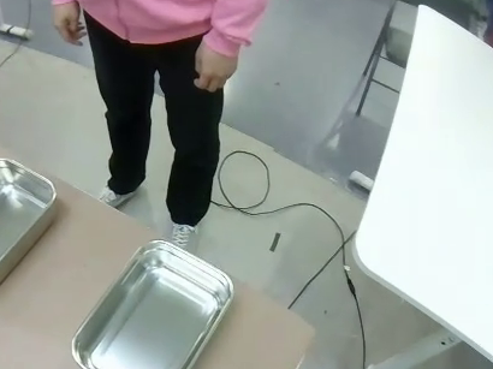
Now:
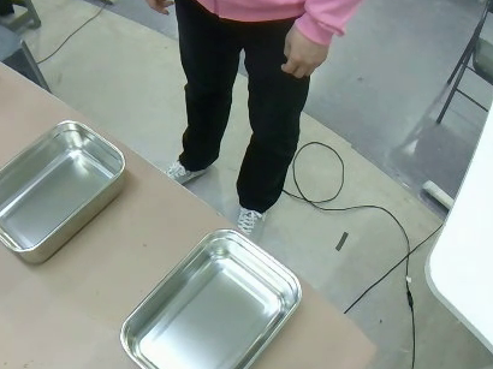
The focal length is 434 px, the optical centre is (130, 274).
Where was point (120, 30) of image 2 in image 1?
[39, 65]
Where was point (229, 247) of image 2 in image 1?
[161, 256]
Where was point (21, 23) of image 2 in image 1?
out of view
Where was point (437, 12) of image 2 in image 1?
[346, 8]
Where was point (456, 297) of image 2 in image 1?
[385, 271]
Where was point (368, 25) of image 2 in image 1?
[279, 31]
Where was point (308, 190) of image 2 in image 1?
[236, 198]
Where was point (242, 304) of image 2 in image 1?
[181, 307]
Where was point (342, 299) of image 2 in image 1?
[285, 297]
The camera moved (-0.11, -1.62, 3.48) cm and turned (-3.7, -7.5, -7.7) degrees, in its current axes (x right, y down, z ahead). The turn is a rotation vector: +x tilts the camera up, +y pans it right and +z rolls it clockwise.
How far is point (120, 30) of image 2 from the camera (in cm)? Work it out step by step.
Match in image 1: (39, 65)
Lens distortion: too large to triangulate
Depth ≈ 206.0 cm
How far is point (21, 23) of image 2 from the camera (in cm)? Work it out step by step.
Match in image 1: out of view, so can't triangulate
Depth ≈ 209.1 cm
